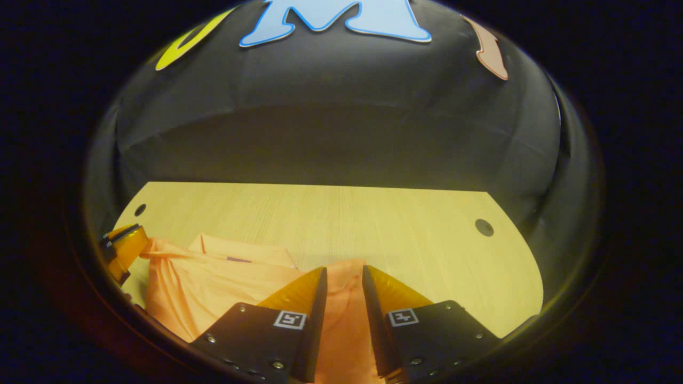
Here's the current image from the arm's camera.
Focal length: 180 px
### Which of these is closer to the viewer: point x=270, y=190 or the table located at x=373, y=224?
the table located at x=373, y=224

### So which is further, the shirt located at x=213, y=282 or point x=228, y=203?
point x=228, y=203

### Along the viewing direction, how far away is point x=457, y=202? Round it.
33 cm

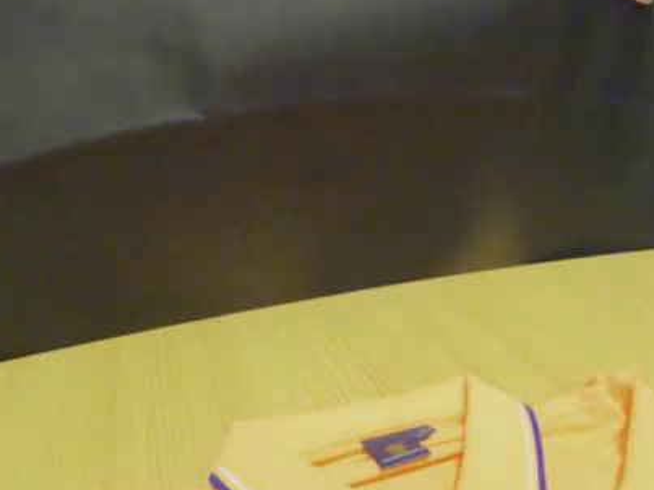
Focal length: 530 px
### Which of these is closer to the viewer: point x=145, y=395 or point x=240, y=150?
point x=145, y=395

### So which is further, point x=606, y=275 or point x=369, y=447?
point x=606, y=275

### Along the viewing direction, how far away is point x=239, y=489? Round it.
21 cm

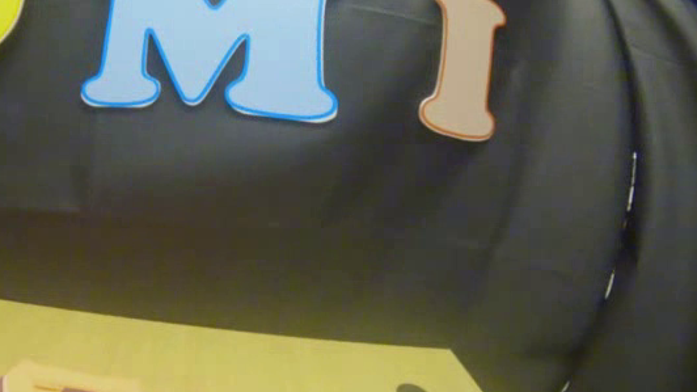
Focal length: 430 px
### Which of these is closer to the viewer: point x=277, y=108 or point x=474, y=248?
point x=277, y=108

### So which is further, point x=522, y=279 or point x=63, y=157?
point x=522, y=279

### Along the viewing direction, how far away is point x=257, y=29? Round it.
54 cm

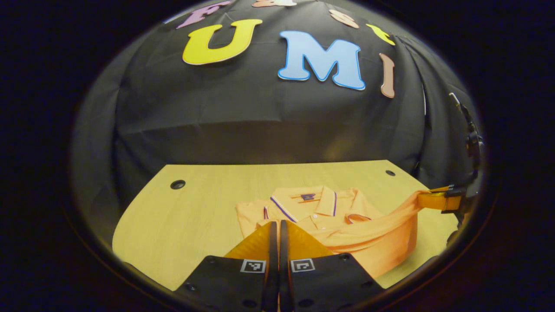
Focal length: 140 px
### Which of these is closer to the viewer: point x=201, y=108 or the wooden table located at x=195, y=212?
the wooden table located at x=195, y=212

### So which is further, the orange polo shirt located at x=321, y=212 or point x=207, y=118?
point x=207, y=118

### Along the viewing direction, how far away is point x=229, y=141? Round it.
48 cm

